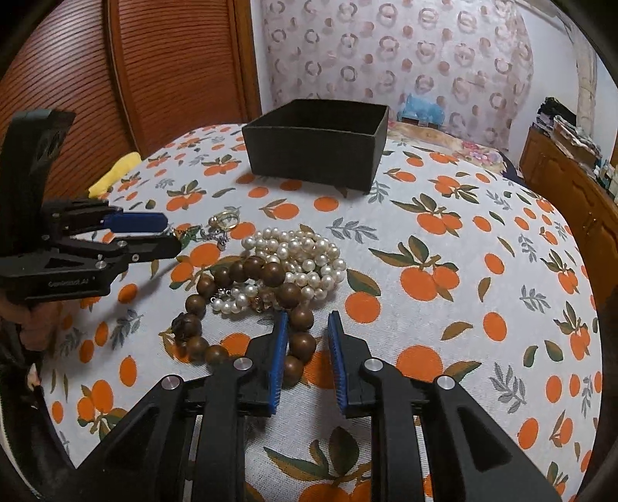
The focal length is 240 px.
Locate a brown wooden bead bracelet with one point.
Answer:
(245,302)

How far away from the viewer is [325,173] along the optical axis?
21.0 centimetres

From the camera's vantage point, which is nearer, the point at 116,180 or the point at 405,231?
the point at 405,231

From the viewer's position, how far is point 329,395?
105mm

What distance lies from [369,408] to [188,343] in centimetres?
9.9

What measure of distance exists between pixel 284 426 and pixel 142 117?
104.9 cm

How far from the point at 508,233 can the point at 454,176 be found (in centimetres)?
9.7

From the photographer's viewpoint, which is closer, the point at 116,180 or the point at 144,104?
the point at 116,180

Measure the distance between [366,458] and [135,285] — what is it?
0.645 ft

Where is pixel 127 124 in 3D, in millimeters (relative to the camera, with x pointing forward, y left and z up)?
(605, 693, 525)

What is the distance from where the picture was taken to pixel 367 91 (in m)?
1.588

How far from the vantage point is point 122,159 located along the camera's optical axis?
1.654 ft

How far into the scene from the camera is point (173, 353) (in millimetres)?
120

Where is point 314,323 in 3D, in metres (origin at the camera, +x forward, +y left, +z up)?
(0.132, -0.004, -0.035)

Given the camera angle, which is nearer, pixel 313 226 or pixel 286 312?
pixel 286 312

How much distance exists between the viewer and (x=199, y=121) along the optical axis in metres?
0.920

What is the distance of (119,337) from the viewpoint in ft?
0.408

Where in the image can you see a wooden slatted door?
(174, 73)

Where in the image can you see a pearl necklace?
(299,256)

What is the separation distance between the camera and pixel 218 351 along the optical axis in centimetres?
11.4
